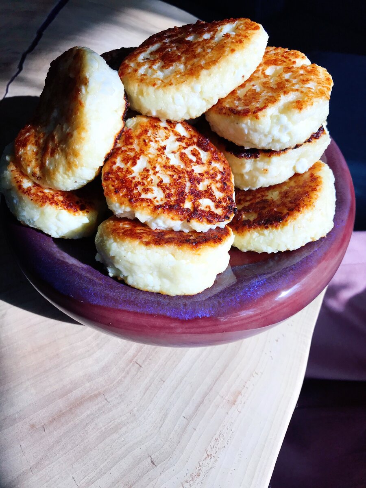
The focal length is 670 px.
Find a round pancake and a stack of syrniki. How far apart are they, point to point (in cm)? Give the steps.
Round pancake: pixel (192, 66), depth: about 30.6 cm
Stack of syrniki: pixel (175, 159), depth: about 31.2 cm
Difference in the image plane: about 4.2 cm
Depth difference = 31.2 - 30.6 = 0.6 cm
Distance = sqrt(difference in the image plane^2 + depth difference^2) = sqrt(4.2^2 + 0.6^2) = 4.2 cm
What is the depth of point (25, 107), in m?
0.419
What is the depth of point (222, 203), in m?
0.309
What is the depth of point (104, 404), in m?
0.316
